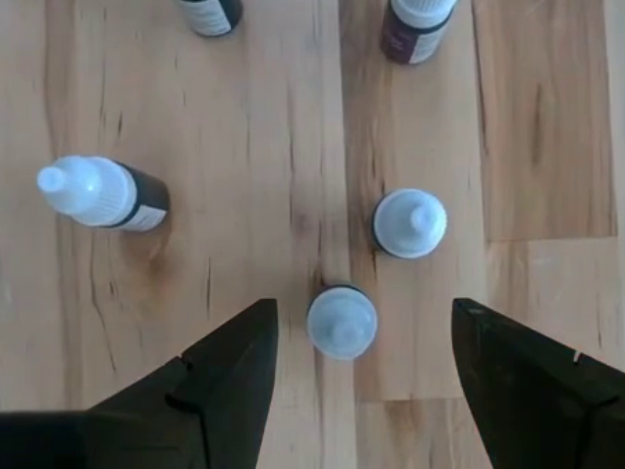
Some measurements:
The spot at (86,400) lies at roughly 144mm from the camera.
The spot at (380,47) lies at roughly 147mm from the camera.
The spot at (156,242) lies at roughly 146mm from the camera.
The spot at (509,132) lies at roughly 146mm from the camera.
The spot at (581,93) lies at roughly 146mm from the camera.
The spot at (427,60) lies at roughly 148mm from the camera.
